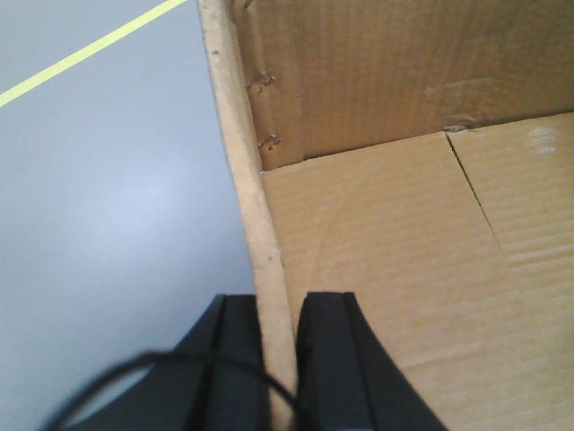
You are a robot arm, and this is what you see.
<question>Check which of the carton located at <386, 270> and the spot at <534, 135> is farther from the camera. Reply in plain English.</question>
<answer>In terms of distance to the camera, between the carton located at <386, 270> and the spot at <534, 135> the larger belongs to the spot at <534, 135>.</answer>
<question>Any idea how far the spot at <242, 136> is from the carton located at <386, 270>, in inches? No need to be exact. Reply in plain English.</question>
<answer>The carton located at <386, 270> lies at a distance from the spot at <242, 136> of about 8 inches.</answer>
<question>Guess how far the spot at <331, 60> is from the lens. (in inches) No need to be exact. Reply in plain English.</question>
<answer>The distance between the camera and the spot at <331, 60> comes out to 10 inches.</answer>
